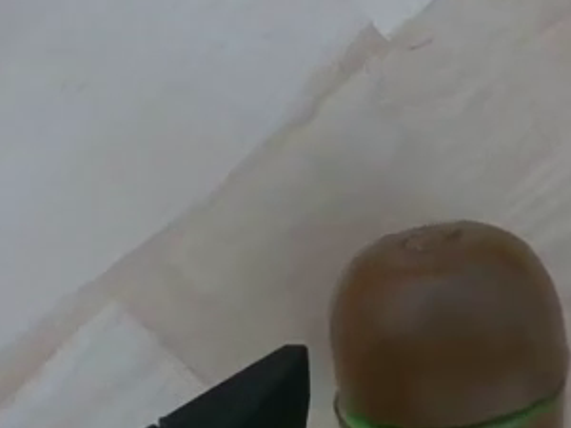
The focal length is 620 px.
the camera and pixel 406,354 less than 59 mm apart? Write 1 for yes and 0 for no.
0
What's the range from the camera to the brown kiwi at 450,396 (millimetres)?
110
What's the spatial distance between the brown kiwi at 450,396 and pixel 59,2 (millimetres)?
125
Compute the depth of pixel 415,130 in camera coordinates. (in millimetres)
155
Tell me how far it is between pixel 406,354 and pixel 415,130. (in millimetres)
64
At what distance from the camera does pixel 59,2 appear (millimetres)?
159
